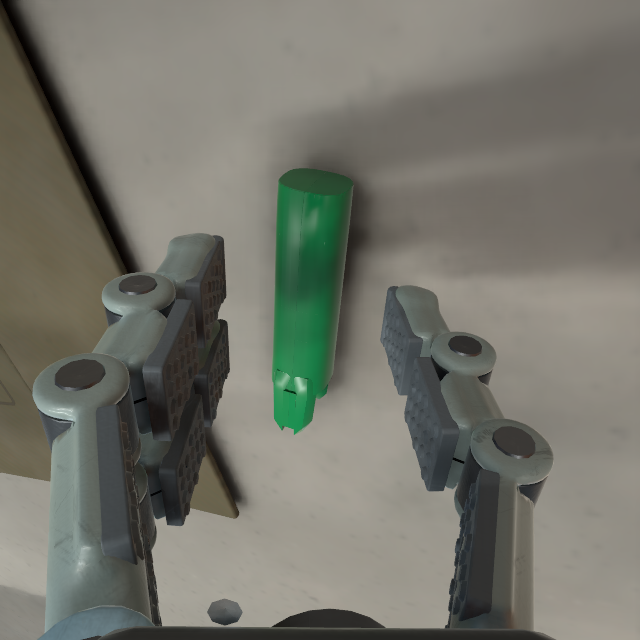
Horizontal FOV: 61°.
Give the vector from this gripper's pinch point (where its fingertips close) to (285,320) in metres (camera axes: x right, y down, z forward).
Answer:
(-0.008, -0.001, 0.037)

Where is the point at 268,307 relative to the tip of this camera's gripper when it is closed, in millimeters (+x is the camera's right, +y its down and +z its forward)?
(-17, -7, 68)

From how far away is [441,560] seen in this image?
0.875 ft

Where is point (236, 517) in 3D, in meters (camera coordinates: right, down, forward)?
(-0.046, 0.108, 0.294)

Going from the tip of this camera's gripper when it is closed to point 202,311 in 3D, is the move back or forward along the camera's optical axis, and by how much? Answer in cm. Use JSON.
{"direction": "back", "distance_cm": 2.4}

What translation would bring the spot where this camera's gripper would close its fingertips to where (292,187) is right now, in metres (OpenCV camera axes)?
(-0.004, -0.040, 0.012)

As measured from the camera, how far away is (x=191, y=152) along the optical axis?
18.6 centimetres

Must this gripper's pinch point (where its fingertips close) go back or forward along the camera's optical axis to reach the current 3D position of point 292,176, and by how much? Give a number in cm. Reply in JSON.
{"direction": "forward", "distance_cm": 1.9}

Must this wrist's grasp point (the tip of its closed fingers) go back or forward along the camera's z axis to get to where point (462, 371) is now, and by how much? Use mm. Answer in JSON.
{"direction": "back", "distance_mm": 27}

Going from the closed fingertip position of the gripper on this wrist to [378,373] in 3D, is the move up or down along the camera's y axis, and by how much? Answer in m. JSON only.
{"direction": "down", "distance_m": 0.020}

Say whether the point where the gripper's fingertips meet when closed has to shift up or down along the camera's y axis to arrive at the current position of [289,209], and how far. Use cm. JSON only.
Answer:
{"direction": "up", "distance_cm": 3.4}

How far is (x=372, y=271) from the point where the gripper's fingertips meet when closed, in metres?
0.050

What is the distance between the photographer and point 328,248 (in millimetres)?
164

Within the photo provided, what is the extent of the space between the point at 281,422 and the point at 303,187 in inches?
3.67

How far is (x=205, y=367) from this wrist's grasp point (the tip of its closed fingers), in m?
0.029

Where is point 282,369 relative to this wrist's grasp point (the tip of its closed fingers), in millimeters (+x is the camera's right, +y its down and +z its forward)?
(-10, 16, 49)

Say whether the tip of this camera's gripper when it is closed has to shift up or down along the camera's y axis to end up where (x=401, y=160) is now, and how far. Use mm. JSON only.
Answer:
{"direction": "up", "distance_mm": 49}

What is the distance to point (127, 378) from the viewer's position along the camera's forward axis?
9.1 centimetres
